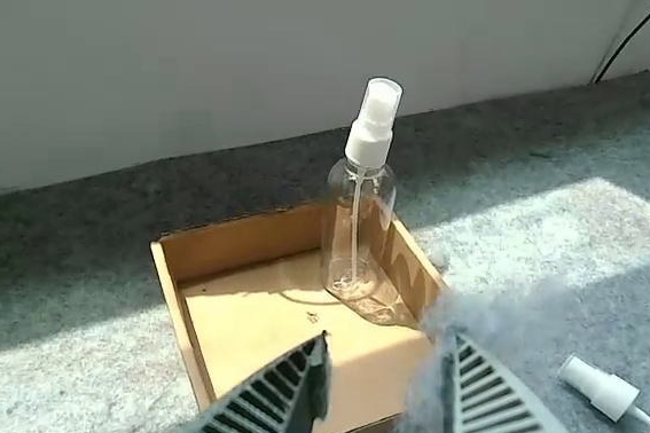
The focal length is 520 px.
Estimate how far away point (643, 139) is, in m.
0.528
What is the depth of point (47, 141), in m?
0.373
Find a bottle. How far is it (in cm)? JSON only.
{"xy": [358, 214], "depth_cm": 30.4}
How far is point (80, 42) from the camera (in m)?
0.338
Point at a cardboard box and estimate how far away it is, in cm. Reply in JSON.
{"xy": [245, 294], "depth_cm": 34.1}
